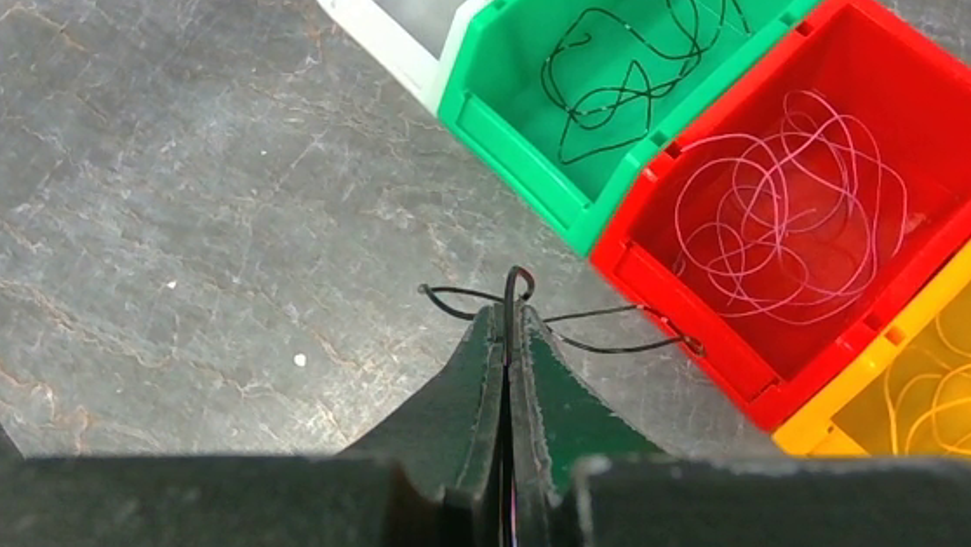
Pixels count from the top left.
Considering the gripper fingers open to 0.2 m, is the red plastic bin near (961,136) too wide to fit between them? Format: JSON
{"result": false}
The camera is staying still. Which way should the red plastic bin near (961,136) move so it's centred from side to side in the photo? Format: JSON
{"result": "left"}
